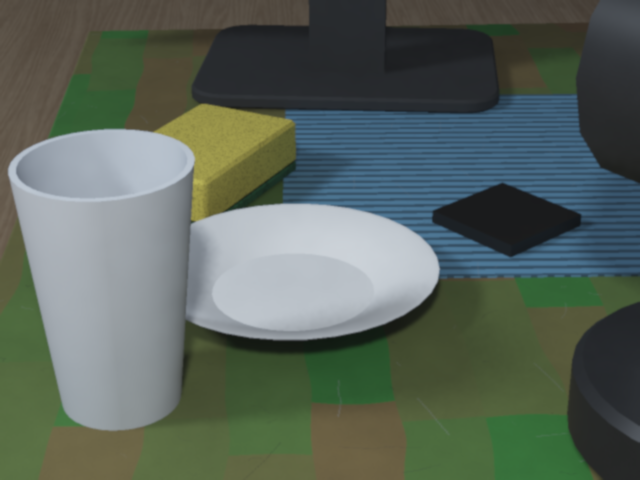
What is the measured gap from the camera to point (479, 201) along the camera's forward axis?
2.482 feet

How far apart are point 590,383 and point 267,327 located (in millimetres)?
170

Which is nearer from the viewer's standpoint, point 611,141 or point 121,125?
point 611,141

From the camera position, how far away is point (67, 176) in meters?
0.57

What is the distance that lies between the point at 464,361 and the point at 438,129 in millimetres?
295

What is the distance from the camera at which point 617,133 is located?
495 millimetres

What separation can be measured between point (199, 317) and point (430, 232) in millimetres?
173

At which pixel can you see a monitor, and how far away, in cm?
(349, 65), 95.2 cm

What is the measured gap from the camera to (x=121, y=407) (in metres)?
0.56

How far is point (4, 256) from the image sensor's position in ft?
2.35

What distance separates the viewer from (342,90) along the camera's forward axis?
92.0cm

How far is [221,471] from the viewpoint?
539mm

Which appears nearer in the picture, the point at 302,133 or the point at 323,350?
the point at 323,350

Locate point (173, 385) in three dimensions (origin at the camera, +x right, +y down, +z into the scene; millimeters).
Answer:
(-64, 64, 573)

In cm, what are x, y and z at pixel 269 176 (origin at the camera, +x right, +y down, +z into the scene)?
(-3.0, -3.8, 78.7)

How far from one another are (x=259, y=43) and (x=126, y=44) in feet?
0.38

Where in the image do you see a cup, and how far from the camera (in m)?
(110, 268), 0.522 m

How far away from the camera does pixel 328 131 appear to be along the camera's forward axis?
2.877 feet

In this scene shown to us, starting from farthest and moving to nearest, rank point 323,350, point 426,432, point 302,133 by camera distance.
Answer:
point 302,133 > point 323,350 > point 426,432
